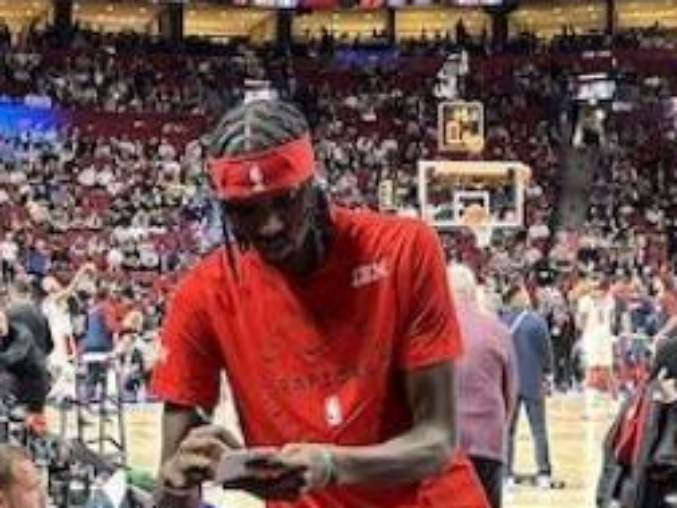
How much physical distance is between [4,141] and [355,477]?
3270 cm

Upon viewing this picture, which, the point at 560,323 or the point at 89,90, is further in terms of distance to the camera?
the point at 89,90

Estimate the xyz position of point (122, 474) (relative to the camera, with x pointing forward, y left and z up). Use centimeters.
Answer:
(872, 123, -125)

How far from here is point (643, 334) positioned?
1994 cm

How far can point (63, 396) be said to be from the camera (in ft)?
43.0

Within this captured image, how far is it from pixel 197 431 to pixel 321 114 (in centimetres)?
3648

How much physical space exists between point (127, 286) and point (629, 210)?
13115 millimetres

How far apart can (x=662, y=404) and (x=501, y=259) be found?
2500 centimetres

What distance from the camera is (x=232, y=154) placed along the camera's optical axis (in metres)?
2.62

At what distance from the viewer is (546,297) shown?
24.2 meters

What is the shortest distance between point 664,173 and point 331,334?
34.9 m

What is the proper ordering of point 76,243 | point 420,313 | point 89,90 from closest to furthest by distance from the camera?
point 420,313
point 76,243
point 89,90

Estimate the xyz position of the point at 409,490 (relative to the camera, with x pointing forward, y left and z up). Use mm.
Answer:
(2821, -129, -430)

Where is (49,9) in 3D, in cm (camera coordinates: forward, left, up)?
(4163, 771, 651)

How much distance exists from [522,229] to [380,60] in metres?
8.93

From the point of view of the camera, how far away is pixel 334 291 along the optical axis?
2799mm

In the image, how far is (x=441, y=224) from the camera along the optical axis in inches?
1083

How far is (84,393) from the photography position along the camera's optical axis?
1484 centimetres

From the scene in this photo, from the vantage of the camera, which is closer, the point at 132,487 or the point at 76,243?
the point at 132,487

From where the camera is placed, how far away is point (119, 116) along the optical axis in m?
36.2

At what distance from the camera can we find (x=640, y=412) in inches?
230

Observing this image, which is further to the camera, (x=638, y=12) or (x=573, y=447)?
(x=638, y=12)

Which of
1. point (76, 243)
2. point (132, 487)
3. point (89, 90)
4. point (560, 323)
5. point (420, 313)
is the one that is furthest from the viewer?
point (89, 90)
